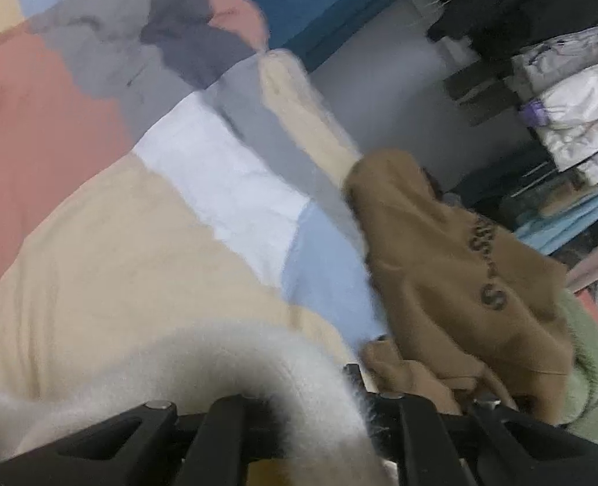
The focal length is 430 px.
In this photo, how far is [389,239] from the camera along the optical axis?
1.943 feet

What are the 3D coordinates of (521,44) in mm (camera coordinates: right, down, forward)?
(729, -679, 1196)

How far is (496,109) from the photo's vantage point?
5.744ft

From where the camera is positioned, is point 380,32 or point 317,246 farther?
point 380,32

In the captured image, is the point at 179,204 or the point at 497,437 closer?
the point at 497,437

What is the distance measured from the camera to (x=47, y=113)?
0.275 m

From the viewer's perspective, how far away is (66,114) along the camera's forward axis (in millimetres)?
290

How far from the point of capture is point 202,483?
62 mm

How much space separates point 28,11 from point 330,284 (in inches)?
16.65

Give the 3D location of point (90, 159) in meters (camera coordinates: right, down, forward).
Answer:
(-0.154, -0.063, 0.290)

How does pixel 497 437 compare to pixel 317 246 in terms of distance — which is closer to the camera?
pixel 497 437

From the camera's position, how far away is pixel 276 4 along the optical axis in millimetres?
1277

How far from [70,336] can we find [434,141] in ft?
7.789

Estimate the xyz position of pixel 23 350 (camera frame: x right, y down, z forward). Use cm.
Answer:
(-14.3, 5.3, 18.4)

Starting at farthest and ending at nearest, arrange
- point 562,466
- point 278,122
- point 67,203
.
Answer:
point 278,122, point 67,203, point 562,466

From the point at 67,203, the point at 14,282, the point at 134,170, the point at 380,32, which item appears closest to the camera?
the point at 14,282

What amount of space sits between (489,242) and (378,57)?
69.89 inches

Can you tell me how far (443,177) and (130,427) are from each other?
8.194 feet

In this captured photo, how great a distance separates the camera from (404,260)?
0.564 metres

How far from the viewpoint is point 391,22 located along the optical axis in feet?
6.765

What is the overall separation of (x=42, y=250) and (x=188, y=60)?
1.188 feet

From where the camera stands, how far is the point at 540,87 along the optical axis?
1.404 meters

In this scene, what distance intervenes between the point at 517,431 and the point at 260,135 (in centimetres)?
51.0
